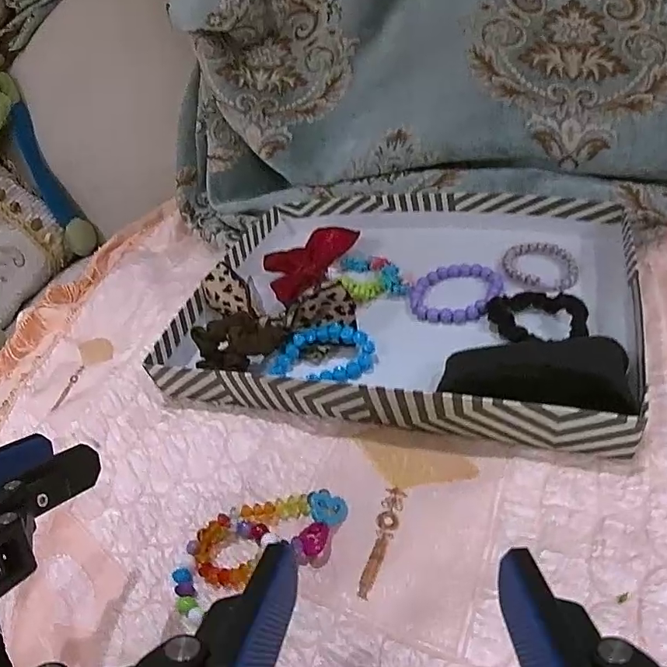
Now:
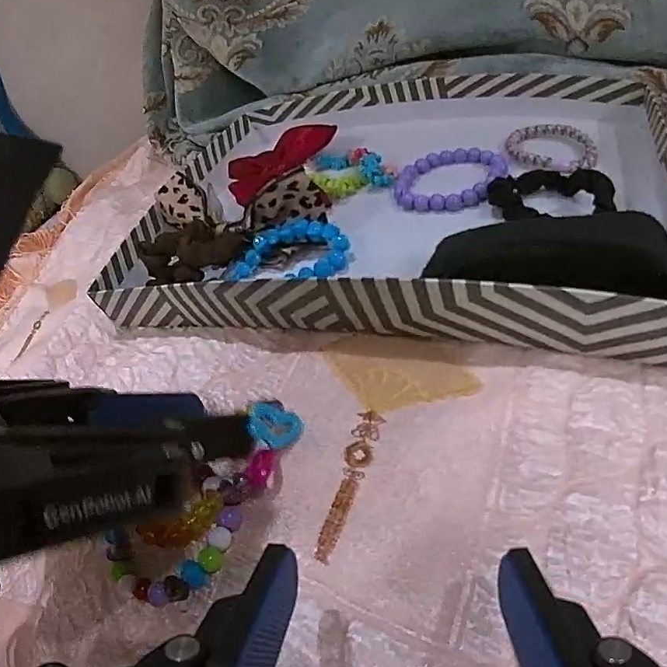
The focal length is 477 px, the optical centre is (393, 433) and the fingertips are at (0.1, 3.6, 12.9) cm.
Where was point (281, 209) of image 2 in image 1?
[318, 312]
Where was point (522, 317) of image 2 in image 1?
[510, 423]
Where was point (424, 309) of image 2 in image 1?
[438, 413]
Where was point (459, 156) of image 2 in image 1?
[463, 271]
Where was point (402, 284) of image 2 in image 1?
[424, 395]
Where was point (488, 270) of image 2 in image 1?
[487, 389]
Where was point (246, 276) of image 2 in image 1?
[287, 368]
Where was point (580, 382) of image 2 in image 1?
[551, 470]
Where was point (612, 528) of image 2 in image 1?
[571, 575]
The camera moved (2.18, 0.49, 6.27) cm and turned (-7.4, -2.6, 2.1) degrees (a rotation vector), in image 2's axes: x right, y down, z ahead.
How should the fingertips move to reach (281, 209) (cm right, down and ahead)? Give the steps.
Match in image 1: (318, 312)
Lens distortion: too large to triangulate
Depth: about 24.2 cm
Right of the camera: about -6.3 cm
Down from the camera: about -12.6 cm
Offset = (right, down, depth) - fingertips = (-6.3, -12.6, 24.2) - (0.1, 3.6, 12.9) = (-6.4, -16.2, 11.3) cm
Between the fingers? no
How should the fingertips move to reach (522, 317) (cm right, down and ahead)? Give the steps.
Match in image 1: (510, 423)
Lens distortion: too large to triangulate
Depth: about 16.4 cm
Right of the camera: about 4.7 cm
Down from the camera: about -4.2 cm
Offset = (right, down, depth) - fingertips = (4.7, -4.2, 16.4) - (0.1, 3.6, 12.9) = (4.6, -7.8, 3.5) cm
Between the fingers? no
